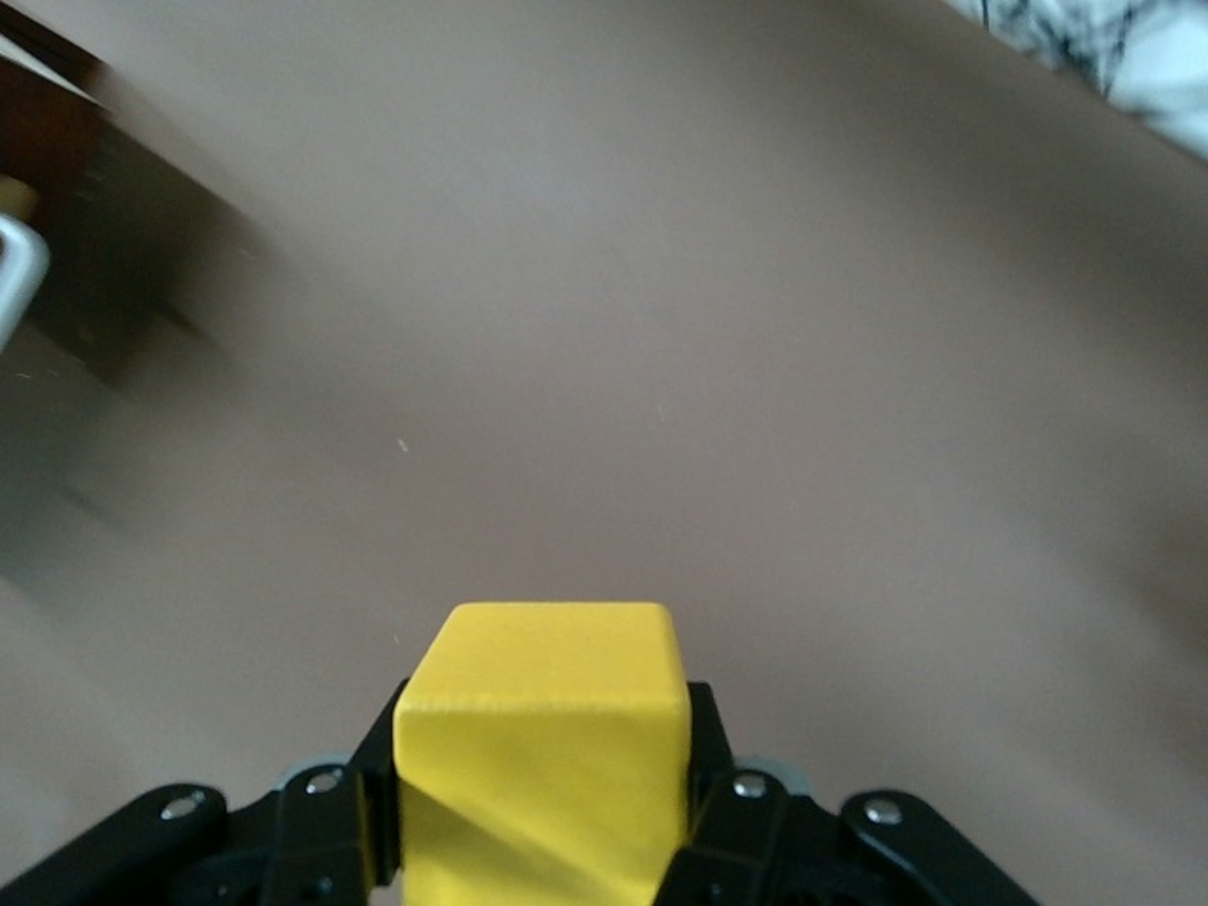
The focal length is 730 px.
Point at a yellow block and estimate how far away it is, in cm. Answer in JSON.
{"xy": [542, 721], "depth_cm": 12.1}
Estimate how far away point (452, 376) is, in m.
0.54
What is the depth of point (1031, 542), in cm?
48.6
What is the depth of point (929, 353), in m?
0.49
